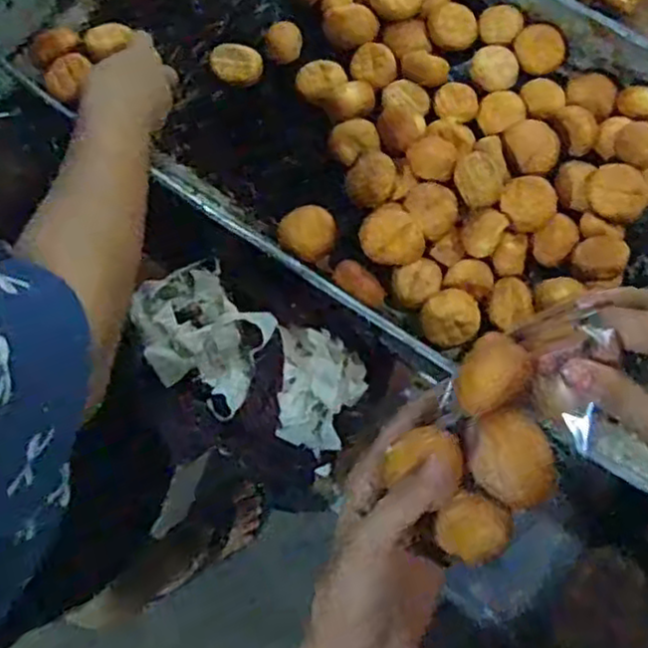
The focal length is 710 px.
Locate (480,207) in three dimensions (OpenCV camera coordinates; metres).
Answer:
(0.144, -0.106, 0.630)

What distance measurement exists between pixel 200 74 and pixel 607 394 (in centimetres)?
56.1

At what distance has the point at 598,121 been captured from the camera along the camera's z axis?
0.655m

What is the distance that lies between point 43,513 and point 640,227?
57.7cm

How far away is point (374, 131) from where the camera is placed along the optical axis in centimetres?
66.2

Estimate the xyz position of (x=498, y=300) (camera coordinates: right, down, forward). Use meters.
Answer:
(0.158, -0.022, 0.631)

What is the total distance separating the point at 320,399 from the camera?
25.10 inches

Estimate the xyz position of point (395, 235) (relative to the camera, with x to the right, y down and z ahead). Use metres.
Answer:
(0.064, -0.078, 0.615)

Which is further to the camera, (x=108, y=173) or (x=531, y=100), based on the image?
(x=531, y=100)

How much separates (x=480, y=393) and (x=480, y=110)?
1.204 feet

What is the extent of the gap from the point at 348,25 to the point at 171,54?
0.659 ft

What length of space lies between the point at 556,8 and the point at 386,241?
1.042 feet

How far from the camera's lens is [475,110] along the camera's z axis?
66.9cm

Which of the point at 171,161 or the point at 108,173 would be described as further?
the point at 171,161

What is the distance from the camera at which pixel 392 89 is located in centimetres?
68.1

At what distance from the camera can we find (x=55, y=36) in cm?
75.2

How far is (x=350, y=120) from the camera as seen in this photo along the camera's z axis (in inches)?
26.43

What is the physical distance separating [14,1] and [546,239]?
1.976 ft

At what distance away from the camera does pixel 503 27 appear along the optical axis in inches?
26.99

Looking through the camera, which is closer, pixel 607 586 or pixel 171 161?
pixel 607 586

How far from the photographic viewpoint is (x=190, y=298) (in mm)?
670
